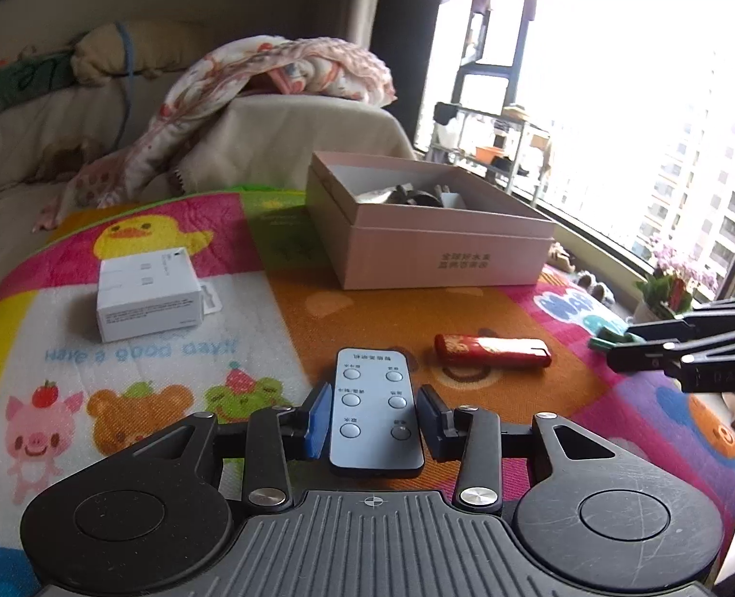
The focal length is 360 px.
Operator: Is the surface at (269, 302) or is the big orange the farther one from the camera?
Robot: Not in frame
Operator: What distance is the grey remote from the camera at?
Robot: 14.3 cm
